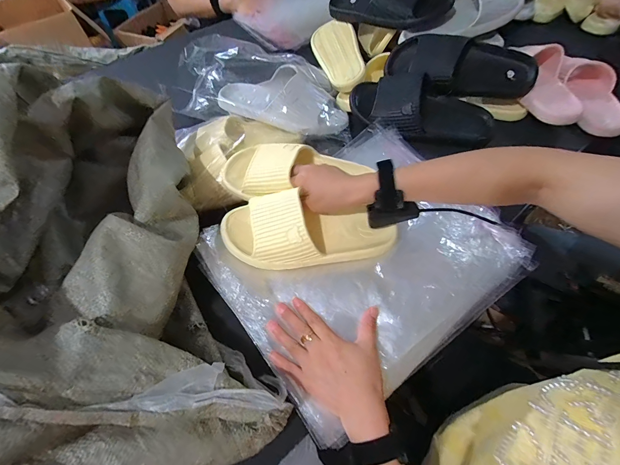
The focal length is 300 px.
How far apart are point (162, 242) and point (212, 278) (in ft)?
0.278

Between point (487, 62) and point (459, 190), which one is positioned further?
point (487, 62)

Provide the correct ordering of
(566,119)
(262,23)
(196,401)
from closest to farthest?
(196,401), (566,119), (262,23)

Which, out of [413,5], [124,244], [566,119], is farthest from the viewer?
[413,5]

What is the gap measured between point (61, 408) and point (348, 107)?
0.639 m

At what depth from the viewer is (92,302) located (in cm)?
32.0

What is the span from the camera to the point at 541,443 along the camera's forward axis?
232 millimetres

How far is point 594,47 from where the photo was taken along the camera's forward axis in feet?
2.571

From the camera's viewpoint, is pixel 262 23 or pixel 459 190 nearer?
pixel 459 190

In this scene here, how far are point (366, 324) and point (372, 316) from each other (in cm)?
1.4

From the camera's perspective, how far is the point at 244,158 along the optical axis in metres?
0.493

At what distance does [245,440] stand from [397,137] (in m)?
0.511

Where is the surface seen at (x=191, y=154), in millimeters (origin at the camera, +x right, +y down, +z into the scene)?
(-224, -148, 567)

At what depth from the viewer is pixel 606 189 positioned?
0.852 ft

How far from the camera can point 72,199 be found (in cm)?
47.1

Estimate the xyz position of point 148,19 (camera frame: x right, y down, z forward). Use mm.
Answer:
(-1142, -1506, 2125)

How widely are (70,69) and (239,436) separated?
125.7cm

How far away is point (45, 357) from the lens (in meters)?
0.259

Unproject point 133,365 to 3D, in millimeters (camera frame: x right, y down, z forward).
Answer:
(-167, 126, 285)

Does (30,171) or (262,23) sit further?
(262,23)

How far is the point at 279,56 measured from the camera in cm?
66.0

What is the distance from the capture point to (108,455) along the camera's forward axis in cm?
26.5

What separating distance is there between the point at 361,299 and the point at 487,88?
1.702ft
